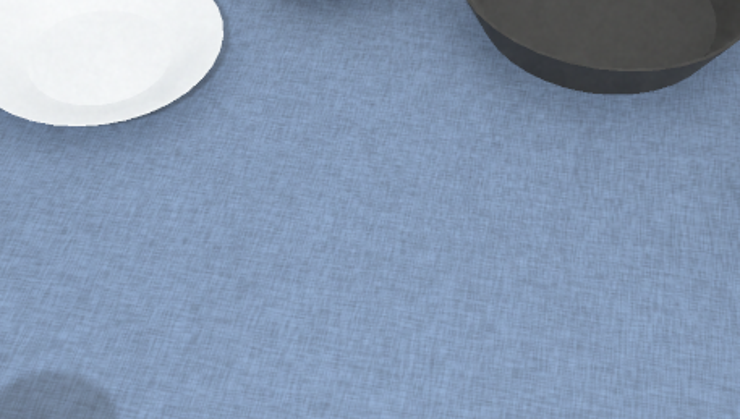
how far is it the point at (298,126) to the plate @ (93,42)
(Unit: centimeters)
The point at (298,126) and the plate @ (93,42) sit about 18.3 centimeters from each other.
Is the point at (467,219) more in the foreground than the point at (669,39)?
yes
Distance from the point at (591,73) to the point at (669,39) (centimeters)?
The straight-line distance between the point at (669,39) and the point at (591,73) is 11.2 centimeters.
